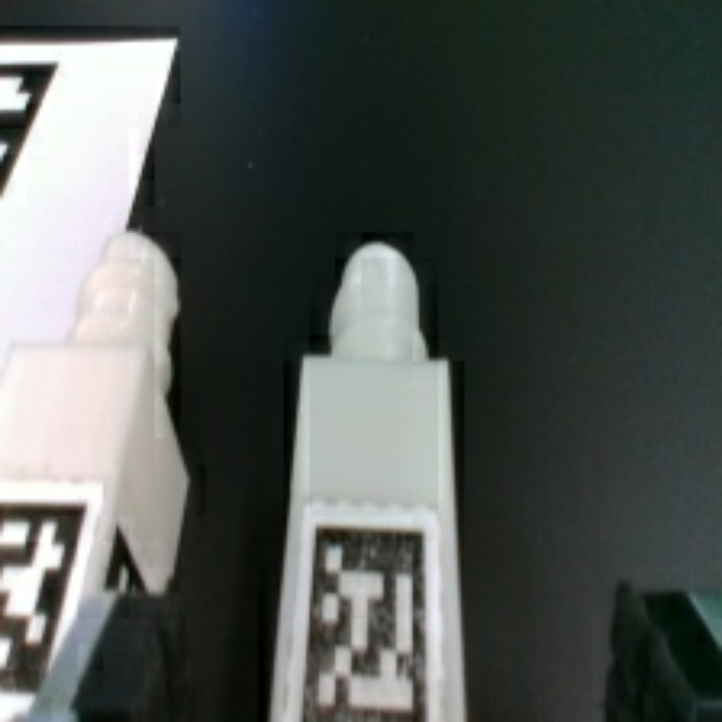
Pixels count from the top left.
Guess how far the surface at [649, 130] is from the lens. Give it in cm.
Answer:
Close to 17.8 cm.
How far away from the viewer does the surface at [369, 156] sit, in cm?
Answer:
It's roughly 17.6 cm from the lens.
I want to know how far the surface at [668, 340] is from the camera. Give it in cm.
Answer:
That's 14.4 cm.
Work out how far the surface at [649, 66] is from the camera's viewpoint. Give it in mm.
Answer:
It's roughly 193 mm from the lens.
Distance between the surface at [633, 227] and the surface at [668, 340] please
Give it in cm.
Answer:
It comes to 2.6 cm.
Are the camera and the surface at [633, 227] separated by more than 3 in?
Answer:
Yes.
